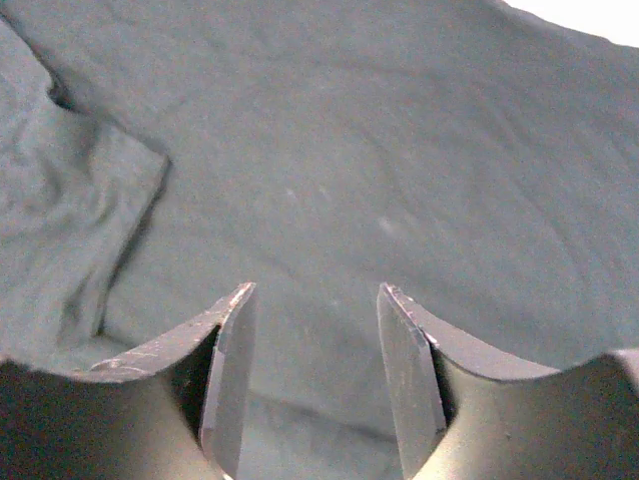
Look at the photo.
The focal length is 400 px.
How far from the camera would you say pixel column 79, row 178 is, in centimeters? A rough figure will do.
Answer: Estimated at 22 cm.
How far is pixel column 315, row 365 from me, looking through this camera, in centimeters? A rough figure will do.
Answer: Depth: 23 cm.
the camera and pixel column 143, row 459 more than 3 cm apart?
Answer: yes
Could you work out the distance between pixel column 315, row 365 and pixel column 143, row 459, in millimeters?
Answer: 169 mm
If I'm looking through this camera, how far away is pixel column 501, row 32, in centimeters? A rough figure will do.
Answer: Roughly 21 cm.
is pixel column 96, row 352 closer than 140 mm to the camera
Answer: no
